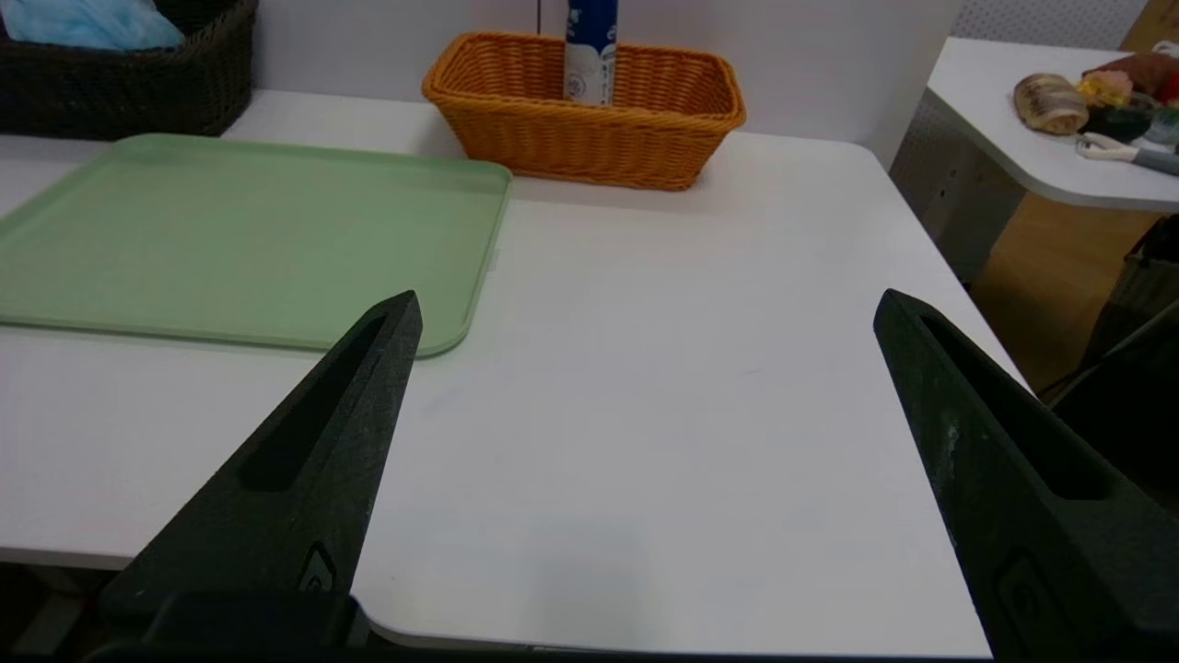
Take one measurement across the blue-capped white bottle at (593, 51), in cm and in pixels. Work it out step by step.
Real span ≈ 4.7 cm
Edge pixels: (565, 51), (614, 52)
Span in pixels = √((614 - 565)² + (52 - 51)²) = 49 px
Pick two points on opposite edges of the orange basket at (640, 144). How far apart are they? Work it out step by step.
Real span ≈ 26.9 cm
Edge pixels: (424, 96), (737, 126)
Span in pixels = √((737 - 424)² + (126 - 96)²) = 314 px
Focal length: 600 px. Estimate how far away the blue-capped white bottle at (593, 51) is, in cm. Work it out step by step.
Distance = focal length × real span / span in pixels = 600 × 4.7 / 49 = 57.6 cm
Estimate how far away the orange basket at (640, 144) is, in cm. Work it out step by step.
Distance = focal length × real span / span in pixels = 600 × 26.9 / 314 = 51.4 cm
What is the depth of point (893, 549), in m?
0.318
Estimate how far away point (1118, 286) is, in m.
1.411
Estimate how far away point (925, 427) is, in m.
0.098
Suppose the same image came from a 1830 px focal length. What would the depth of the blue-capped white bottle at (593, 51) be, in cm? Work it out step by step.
Distance = focal length × real span / span in pixels = 1830 × 4.7 / 49 = 175.5 cm
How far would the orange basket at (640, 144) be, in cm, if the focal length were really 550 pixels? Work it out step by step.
Distance = focal length × real span / span in pixels = 550 × 26.9 / 314 = 47.1 cm
